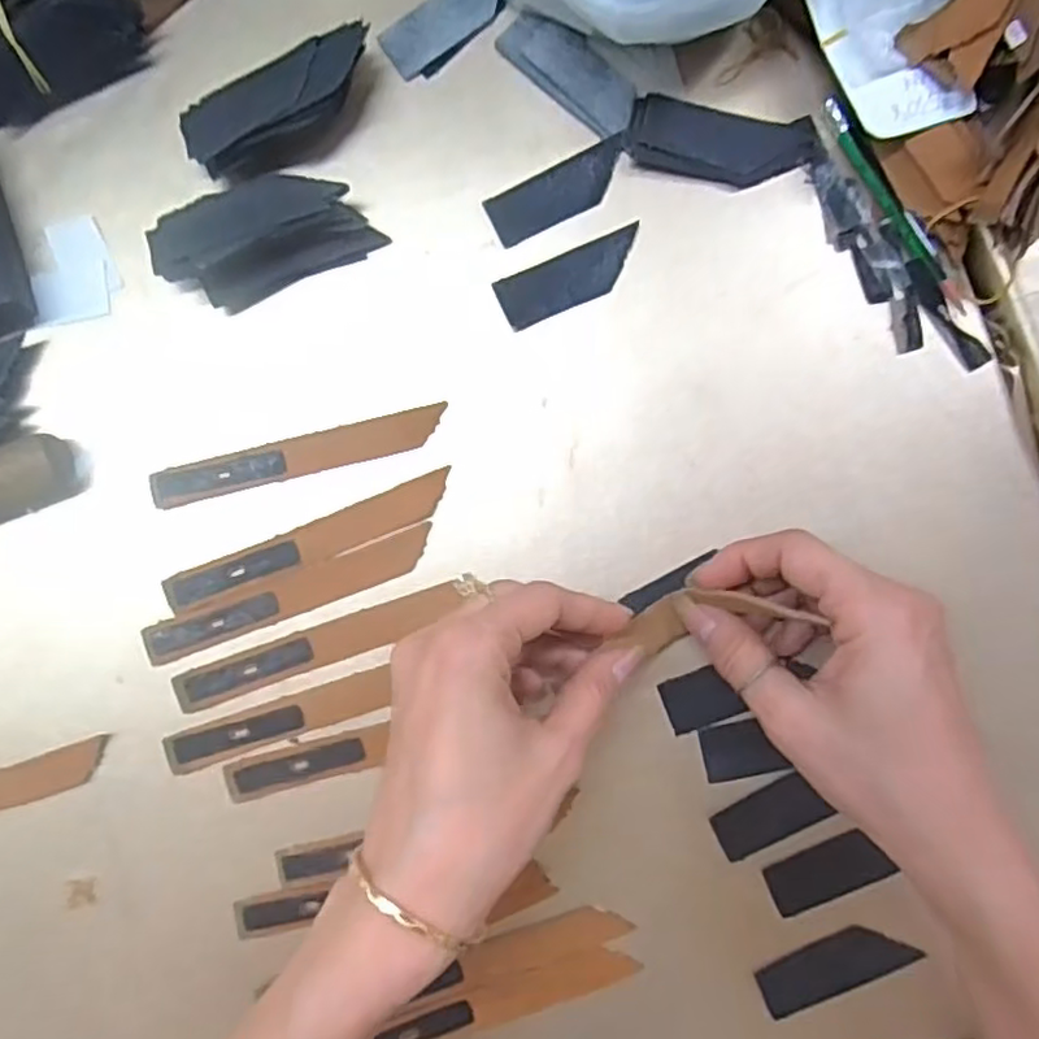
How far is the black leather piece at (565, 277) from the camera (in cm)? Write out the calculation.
Opposite edges: (492, 290), (637, 229)
Actual span ≈ 6.6 cm
Span in the image = sqrt((637 - 492)^2 + (290 - 229)^2) = 157 px
Focal length ≈ 790 px
Depth = focal length * actual span / span in the image = 790 * 6.6 / 157 = 33.2 cm
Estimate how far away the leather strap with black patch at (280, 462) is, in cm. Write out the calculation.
Opposite edges: (150, 492), (439, 423)
Actual span ≈ 12.3 cm
Span in the image = sqrt((439 - 150)^2 + (492 - 423)^2) = 297 px
Depth = focal length * actual span / span in the image = 790 * 12.3 / 297 = 32.7 cm
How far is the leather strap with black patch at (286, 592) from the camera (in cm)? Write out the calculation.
Opposite edges: (146, 649), (425, 545)
Actual span ≈ 12.3 cm
Span in the image = sqrt((425 - 146)^2 + (649 - 545)^2) = 298 px
Depth = focal length * actual span / span in the image = 790 * 12.3 / 298 = 32.6 cm
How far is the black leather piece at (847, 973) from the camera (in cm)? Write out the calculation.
Opposite edges: (771, 1015), (923, 951)
Actual span ≈ 6.7 cm
Span in the image = sqrt((923 - 771)^2 + (1015 - 951)^2) = 165 px
Depth = focal length * actual span / span in the image = 790 * 6.7 / 165 = 32.1 cm
